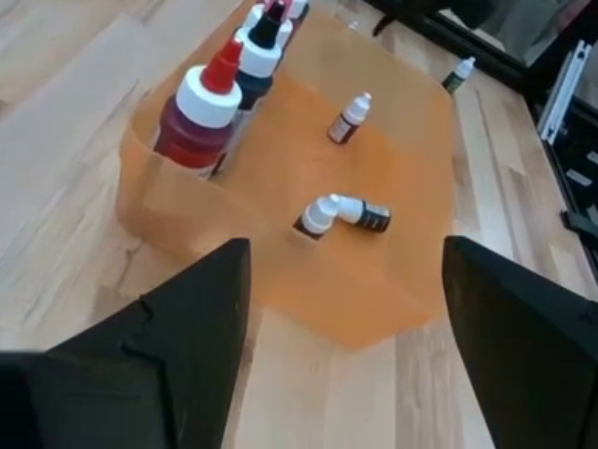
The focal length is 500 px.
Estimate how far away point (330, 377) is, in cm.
27.1
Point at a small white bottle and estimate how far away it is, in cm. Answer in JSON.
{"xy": [352, 116], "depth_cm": 40.7}
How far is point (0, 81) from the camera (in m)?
0.296
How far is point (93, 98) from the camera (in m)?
0.324
